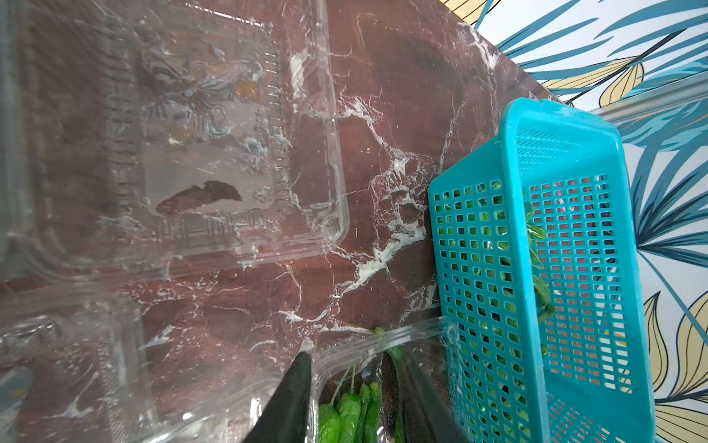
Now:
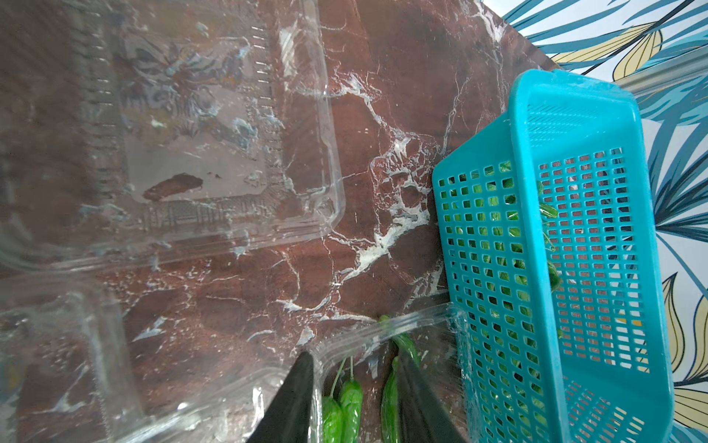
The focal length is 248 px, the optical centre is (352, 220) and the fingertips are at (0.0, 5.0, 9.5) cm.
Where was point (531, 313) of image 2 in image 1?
[517, 324]
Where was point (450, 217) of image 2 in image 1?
[444, 230]
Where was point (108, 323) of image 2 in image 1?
[120, 331]
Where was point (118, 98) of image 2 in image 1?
[139, 117]
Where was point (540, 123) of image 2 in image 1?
[530, 147]
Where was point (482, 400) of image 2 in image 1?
[469, 412]
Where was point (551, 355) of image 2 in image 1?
[534, 365]
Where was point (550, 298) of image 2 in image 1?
[535, 310]
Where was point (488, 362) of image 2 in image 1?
[476, 373]
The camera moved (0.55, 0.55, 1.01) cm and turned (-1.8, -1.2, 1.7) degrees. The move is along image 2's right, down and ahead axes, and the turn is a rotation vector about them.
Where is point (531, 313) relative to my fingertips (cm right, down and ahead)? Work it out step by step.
In image 1: (517, 324)
Lens distortion: small
With the camera's turn undone = (517, 324) rotated by (1.8, 1.2, -1.7) degrees = (525, 311)
Shift in x = 525 − 531 = -6 px, too small to triangulate
Depth by eye ≈ 16.3 cm
Right of the camera ≈ 11.8 cm
Down from the camera ≈ 5.7 cm
Offset = (right, down, depth) − fingertips = (11.8, 5.7, 16.3) − (0.0, 5.0, 9.5) = (11.8, 0.7, 6.8) cm
Would the fingertips close on that exact spot? no
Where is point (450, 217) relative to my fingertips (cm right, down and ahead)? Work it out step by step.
In image 1: (444, 230)
Lens distortion: small
With the camera's turn undone = (444, 230) rotated by (1.8, 1.2, -1.7) degrees = (450, 219)
Shift in y = 219 − 217 = 2 px, too small to triangulate
Depth by eye ≈ 23.3 cm
Right of the camera = (x − centre x) × depth ÷ focal length = (450 − 352) × 23.3 ÷ 248 = 9.2 cm
Down from the camera = (y − centre y) × depth ÷ focal length = (217 − 220) × 23.3 ÷ 248 = -0.3 cm
Offset = (right, down, depth) − fingertips = (9.2, -0.3, 23.3) − (0.0, 5.0, 9.5) = (9.2, -5.3, 13.8) cm
Would the fingertips close on that exact spot? no
